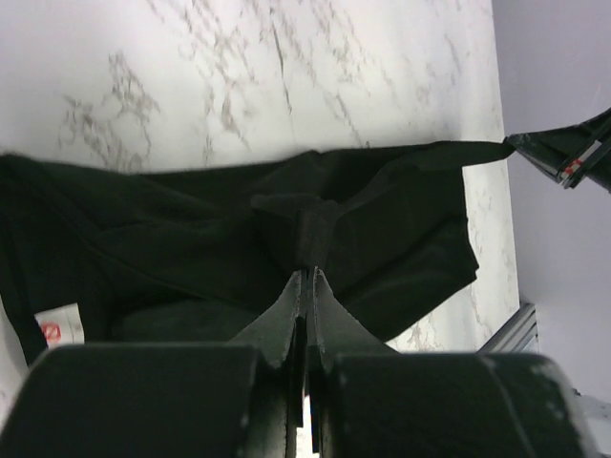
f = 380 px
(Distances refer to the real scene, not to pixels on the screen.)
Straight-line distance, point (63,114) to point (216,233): 13.5 centimeters.
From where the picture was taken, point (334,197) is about 40.6 centimeters away.
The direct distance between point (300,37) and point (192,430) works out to 41.3 centimeters.
